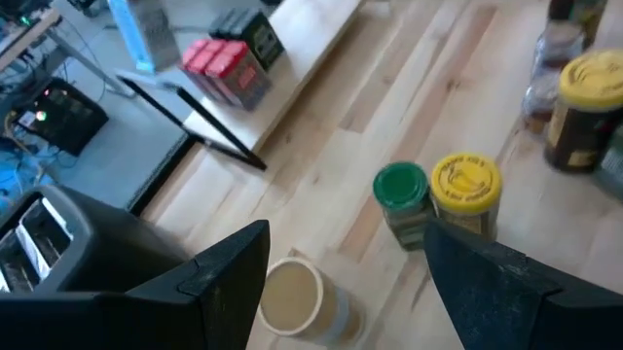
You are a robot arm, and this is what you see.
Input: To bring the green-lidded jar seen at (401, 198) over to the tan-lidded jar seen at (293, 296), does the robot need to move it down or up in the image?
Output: down
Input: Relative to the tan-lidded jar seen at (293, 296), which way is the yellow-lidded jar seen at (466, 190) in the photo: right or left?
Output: right
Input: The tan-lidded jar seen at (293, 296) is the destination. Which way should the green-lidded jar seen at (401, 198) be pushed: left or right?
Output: left
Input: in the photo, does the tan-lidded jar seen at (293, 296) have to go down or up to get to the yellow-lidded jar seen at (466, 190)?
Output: up
